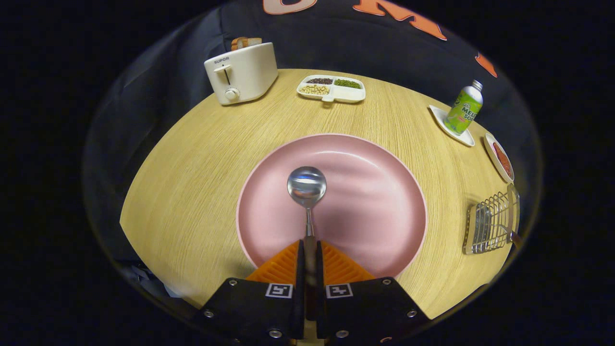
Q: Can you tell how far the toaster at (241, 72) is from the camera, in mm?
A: Looks like 221 mm.
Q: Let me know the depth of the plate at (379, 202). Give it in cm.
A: 17.3 cm from the camera.
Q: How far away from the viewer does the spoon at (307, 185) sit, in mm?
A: Approximately 175 mm.
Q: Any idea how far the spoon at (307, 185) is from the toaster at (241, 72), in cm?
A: Roughly 29.3 cm in a straight line.
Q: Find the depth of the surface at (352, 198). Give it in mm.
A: I'd say 177 mm.
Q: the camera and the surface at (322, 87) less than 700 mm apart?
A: Yes
